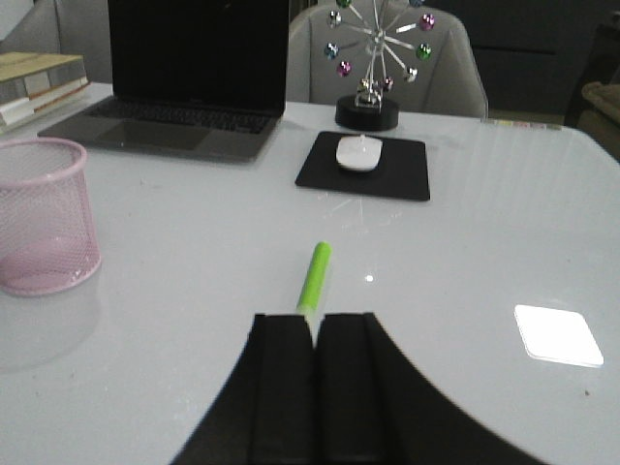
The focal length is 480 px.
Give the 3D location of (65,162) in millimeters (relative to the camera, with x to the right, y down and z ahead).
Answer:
(-205, -50, 408)

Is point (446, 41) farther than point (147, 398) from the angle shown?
Yes

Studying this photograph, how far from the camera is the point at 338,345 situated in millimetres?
104

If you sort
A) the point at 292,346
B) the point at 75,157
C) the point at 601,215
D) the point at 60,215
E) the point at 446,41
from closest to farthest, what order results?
the point at 292,346 → the point at 60,215 → the point at 75,157 → the point at 601,215 → the point at 446,41

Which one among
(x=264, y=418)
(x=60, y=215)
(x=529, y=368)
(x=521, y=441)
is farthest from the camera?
(x=60, y=215)

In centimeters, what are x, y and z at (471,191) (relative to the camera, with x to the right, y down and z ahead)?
(20.4, -3.7, 59.4)

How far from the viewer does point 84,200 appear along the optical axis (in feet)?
1.273

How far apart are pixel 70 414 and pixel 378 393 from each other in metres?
0.269

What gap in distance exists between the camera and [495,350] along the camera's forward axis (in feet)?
1.161

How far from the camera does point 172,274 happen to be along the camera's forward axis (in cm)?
41.3

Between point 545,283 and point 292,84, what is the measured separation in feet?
2.269

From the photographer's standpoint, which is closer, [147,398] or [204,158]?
[147,398]

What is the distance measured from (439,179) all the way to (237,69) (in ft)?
1.253

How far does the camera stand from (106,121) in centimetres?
71.1

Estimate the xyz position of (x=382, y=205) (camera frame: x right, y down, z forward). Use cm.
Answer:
(8.6, -1.8, 54.7)

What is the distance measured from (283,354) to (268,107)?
733mm

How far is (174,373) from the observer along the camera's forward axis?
32.0cm

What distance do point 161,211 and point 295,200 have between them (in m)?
0.148

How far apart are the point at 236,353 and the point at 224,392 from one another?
264mm

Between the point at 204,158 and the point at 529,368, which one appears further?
the point at 204,158

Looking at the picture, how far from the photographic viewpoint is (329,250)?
0.440 meters

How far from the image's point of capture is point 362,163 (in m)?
0.605

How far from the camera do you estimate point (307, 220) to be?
508mm
